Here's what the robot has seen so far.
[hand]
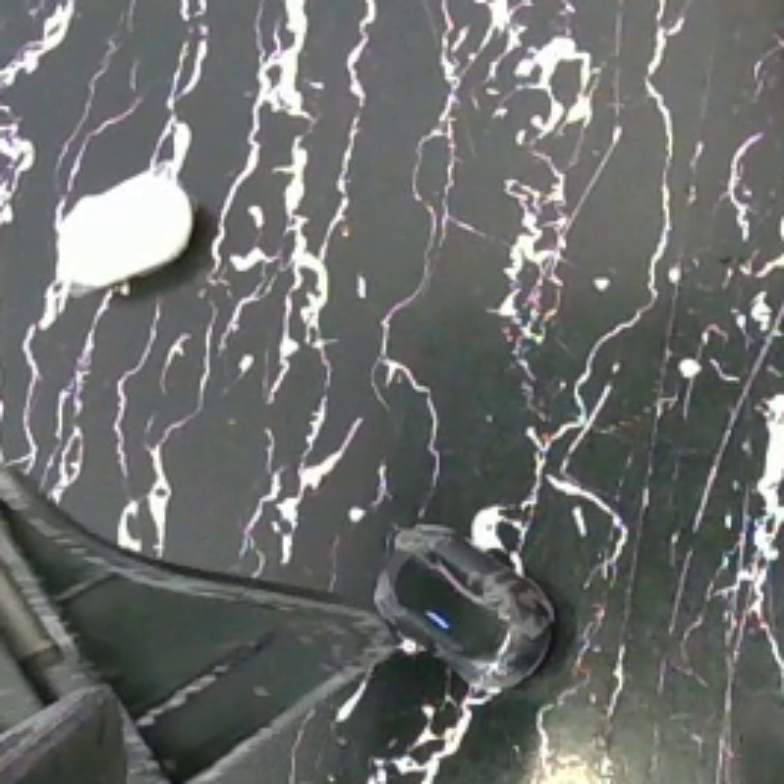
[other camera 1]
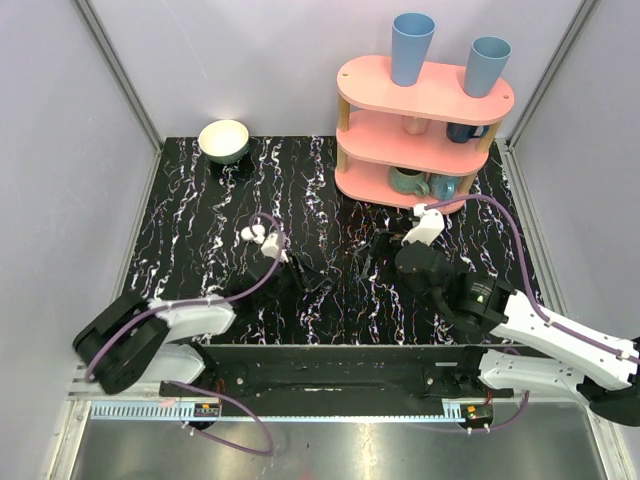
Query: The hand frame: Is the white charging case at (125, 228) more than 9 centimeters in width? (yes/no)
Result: no
